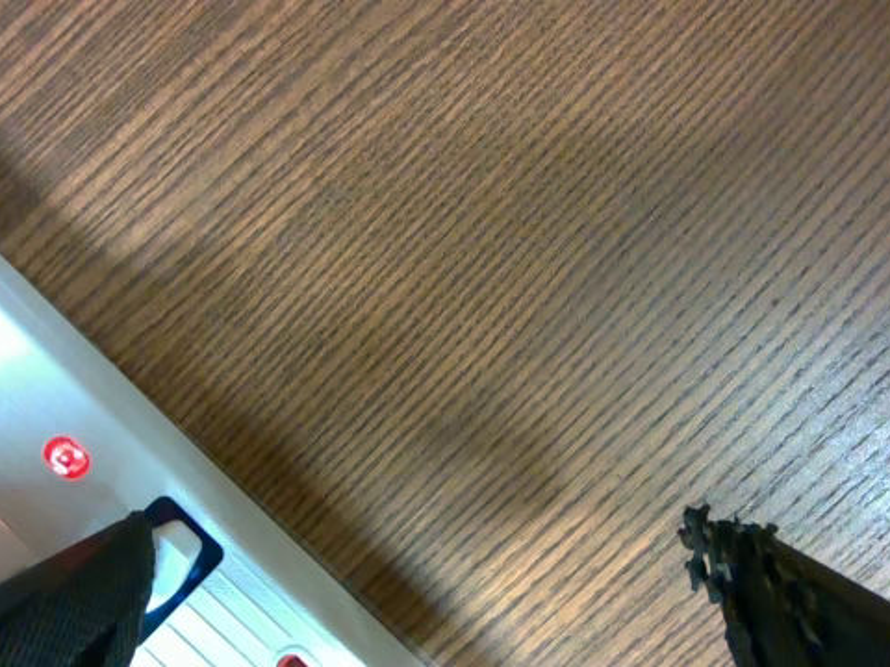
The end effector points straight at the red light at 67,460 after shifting 0.061 metres left and 0.010 metres up.
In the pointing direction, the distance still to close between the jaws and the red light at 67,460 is 0.010 metres.
